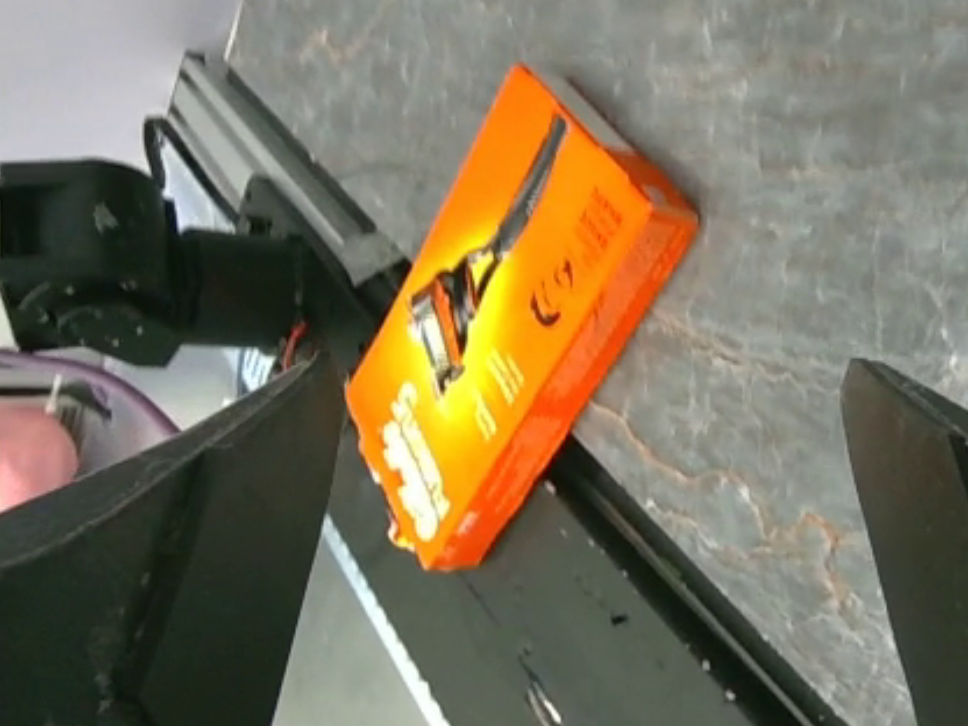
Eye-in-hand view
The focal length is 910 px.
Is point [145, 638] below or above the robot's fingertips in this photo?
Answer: Below.
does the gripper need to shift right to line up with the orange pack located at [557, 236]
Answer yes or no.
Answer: No.
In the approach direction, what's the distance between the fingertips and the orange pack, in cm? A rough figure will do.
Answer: ~13 centimetres.
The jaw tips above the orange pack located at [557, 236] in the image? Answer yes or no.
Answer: No.
